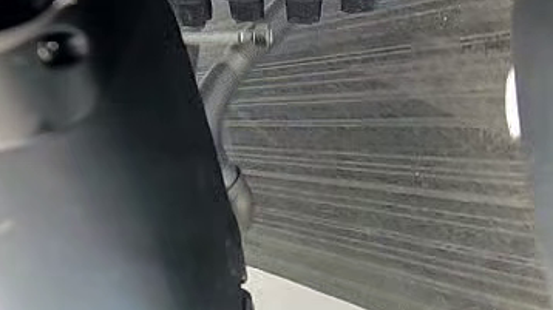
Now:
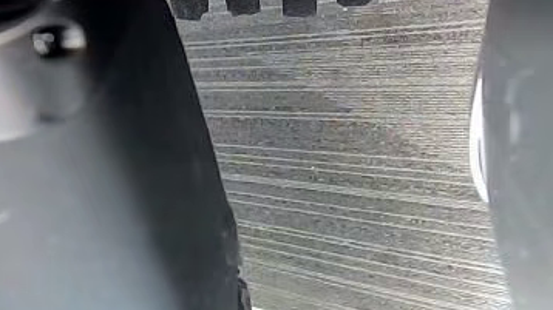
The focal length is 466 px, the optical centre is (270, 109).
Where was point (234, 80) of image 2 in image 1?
[336, 92]
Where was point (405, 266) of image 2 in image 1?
[516, 273]
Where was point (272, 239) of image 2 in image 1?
[378, 243]
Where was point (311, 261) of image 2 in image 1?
[417, 265]
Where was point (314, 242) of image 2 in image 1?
[420, 247]
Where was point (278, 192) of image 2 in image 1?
[382, 196]
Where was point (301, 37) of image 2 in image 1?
[399, 48]
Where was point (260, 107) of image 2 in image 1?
[362, 115]
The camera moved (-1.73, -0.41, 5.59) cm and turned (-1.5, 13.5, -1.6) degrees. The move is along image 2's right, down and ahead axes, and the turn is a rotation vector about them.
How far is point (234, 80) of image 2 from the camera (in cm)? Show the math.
Match in image 1: (336, 92)
Lens distortion: small
Without the rotation = (336, 92) rotated by (1.5, -13.5, 1.6) degrees = (226, 80)
Parallax in x = 226 - 234 = -8 px, too small to triangulate
Estimated depth ≈ 73.5 cm
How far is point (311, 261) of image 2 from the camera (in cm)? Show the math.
Match in image 1: (417, 265)
Lens distortion: small
Without the rotation = (417, 265) rotated by (1.5, -13.5, 1.6) degrees = (298, 248)
Parallax in x = 298 - 311 = -13 px
Pixels from centre = 298 - 270 = 28 px
Depth = (focal length · move right - pixels from centre · move ahead) / parallax = (466 · (-1.73) - 28 · 5.59) / (-13) = (-806.18 - 156.52) / (-13) = -962.7 / (-13) = 74.1 cm
